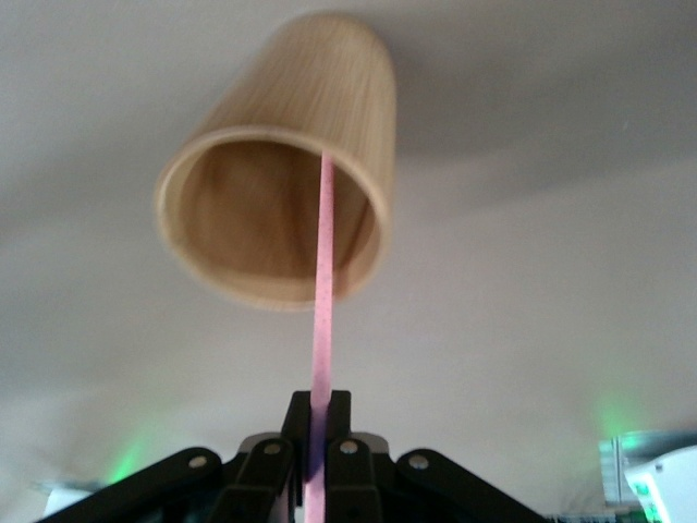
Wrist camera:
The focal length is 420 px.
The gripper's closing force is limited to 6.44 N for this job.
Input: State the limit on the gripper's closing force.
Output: The closing force is limited to 6.44 N.
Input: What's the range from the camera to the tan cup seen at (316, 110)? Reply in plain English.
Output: Along the camera's viewing axis, the tan cup seen at (316, 110) is 14.6 cm out.
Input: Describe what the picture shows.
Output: A black gripper holds a thin pink stick whose far end is at the opening of a light wooden cup, against a pale grey surface with green glows on both sides.
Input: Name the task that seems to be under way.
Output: Putting a pink stick into a wooden cup
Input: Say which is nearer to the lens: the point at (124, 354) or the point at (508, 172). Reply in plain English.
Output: The nearer to the camera, of the point at (124, 354) and the point at (508, 172), is the point at (508, 172).
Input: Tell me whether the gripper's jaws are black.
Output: Yes, the gripper's jaws are black.
